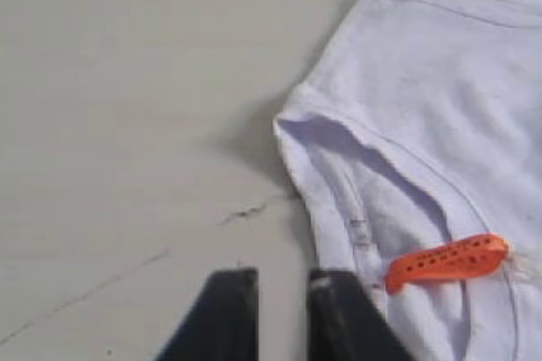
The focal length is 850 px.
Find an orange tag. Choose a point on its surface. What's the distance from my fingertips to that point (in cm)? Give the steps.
Where the fingertips would meet: pixel (291, 331), depth ≈ 12.0 cm
Orange tag: pixel (443, 262), depth ≈ 34.5 cm
Forward = object depth - fingertip depth = 34.5 - 12.0 = 22.5 cm
Right of the fingertips ≈ 6.4 cm
Down from the fingertips ≈ 3.2 cm
Distance = √(forward² + right² + down²) = √(22.5² + 6.4² + 3.2²) = 23.6 cm
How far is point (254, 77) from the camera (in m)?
0.48
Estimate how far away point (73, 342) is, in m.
0.33
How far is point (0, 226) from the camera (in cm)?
37.7
